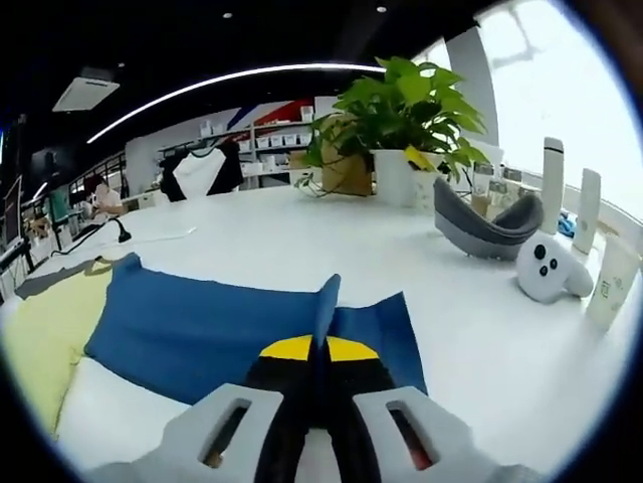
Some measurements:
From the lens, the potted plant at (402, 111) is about 33.9 cm away.
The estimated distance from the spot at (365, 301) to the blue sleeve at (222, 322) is 11.0 cm.
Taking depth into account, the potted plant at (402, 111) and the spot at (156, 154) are 650.0 cm apart.
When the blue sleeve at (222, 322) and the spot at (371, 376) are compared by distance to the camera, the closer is the spot at (371, 376).
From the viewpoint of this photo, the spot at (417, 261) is 21.3 cm away.
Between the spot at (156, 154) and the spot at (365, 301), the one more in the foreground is the spot at (365, 301).
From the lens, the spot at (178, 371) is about 9.0 cm away.
